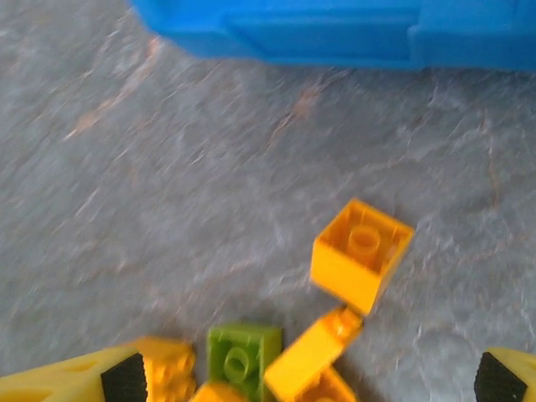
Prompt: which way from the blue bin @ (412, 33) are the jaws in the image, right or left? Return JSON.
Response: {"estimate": "left"}

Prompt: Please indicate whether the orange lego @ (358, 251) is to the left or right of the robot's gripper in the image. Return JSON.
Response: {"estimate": "right"}

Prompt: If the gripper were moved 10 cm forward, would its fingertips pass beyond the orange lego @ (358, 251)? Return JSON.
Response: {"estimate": true}

